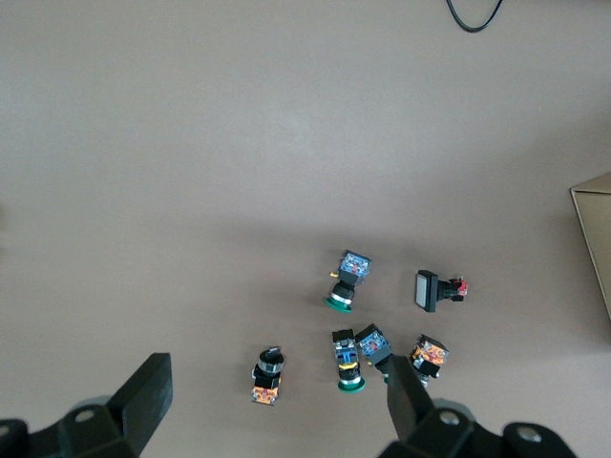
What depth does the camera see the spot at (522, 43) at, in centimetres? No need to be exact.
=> 46 centimetres
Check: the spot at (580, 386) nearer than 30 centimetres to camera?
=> No
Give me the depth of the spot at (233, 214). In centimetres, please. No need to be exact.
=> 50 centimetres
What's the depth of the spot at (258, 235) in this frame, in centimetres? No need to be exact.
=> 51 centimetres
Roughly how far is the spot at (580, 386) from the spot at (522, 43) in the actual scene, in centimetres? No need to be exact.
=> 48 centimetres
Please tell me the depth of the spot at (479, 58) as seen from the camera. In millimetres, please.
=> 468 millimetres
